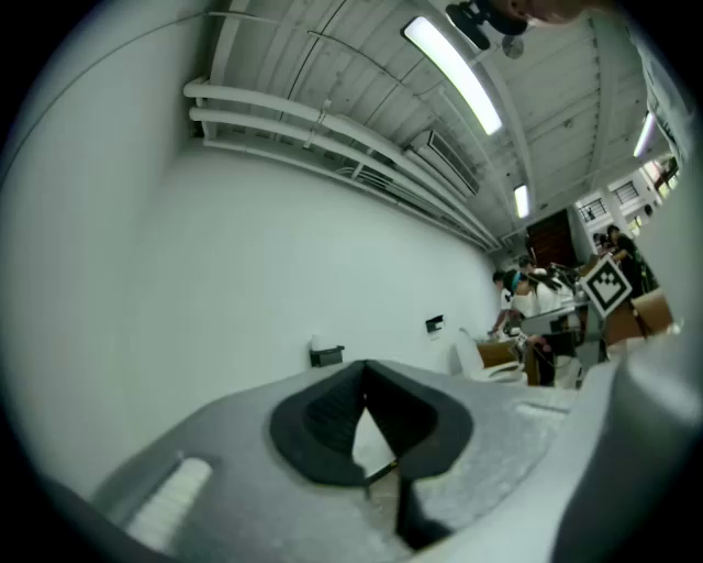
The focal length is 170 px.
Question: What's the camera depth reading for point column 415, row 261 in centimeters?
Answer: approximately 204 centimetres

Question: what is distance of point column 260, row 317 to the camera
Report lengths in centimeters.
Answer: approximately 90 centimetres

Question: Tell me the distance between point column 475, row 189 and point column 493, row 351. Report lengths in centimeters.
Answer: approximately 248 centimetres

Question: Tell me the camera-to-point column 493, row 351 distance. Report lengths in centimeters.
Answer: approximately 175 centimetres

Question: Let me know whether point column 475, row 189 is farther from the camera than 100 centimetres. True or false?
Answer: true

